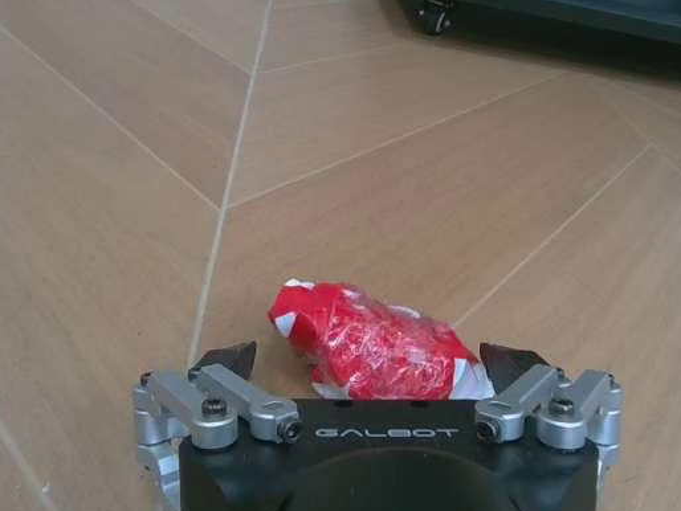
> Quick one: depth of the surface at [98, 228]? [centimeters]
about 28.7 centimeters
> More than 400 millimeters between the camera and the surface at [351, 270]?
no
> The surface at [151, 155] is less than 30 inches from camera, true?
yes
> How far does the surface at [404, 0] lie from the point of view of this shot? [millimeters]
about 750 millimeters
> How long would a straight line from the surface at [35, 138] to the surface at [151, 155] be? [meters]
about 0.074 meters
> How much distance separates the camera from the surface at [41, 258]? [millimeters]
about 263 millimeters
